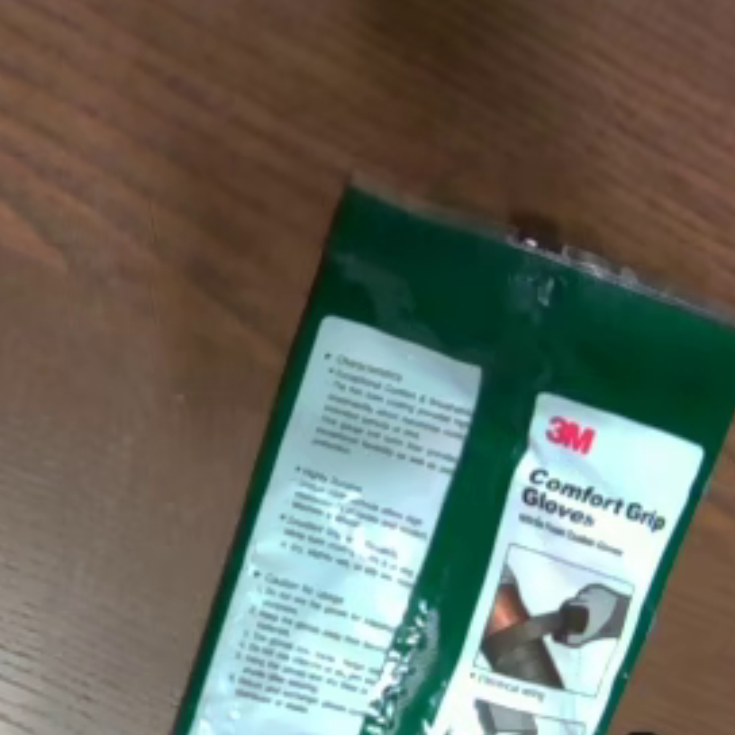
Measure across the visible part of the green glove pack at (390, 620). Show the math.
True span ≈ 13.2 cm
Edges: (227, 566), (617, 696)
Apparent span = √((617 − 227)² + (696 − 566)²) = 411 px
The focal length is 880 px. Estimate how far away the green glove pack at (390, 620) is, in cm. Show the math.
Depth = focal length × true span / apparent span = 880 × 13.2 / 411 = 28.3 cm
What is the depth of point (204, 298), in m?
0.267
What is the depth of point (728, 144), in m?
0.283
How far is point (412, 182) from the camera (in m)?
0.272
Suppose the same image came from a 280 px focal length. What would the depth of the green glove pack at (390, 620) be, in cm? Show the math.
Depth = focal length × true span / apparent span = 280 × 13.2 / 411 = 9.0 cm
